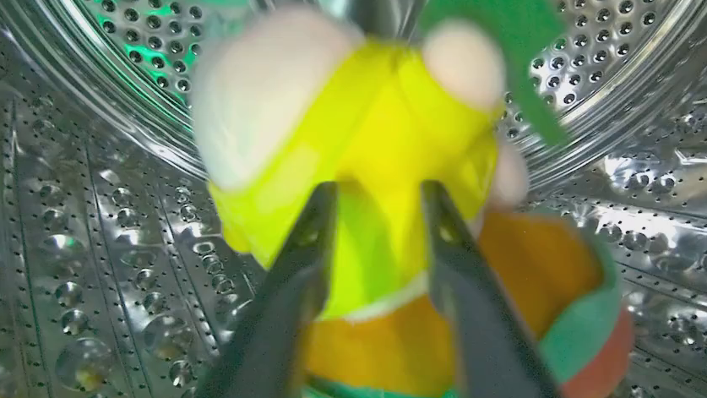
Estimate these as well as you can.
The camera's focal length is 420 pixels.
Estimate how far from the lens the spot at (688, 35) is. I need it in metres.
0.268 m

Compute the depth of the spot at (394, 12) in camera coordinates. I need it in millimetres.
293 mm

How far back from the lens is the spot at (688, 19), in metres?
0.267 m

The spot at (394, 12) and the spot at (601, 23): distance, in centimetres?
16.0 cm

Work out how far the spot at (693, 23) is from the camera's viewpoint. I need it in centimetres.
26.5 cm

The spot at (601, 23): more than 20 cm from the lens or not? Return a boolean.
true

